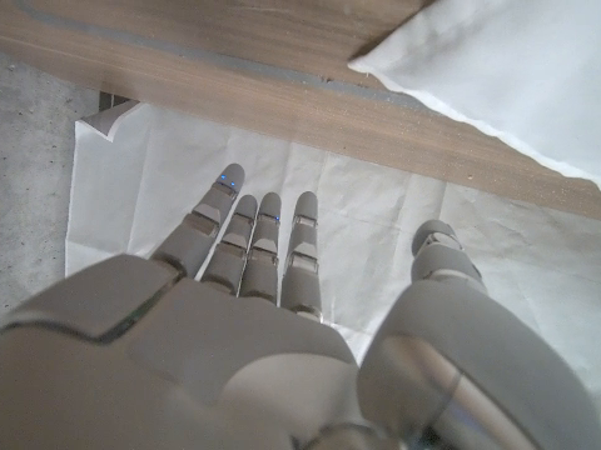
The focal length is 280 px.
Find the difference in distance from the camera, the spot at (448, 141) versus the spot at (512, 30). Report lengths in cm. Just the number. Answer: 15.1
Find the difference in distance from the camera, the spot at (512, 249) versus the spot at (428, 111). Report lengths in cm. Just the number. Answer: 23.4
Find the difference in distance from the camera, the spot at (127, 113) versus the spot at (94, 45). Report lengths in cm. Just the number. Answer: 20.7
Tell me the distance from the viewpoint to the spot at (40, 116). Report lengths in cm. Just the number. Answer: 42.5
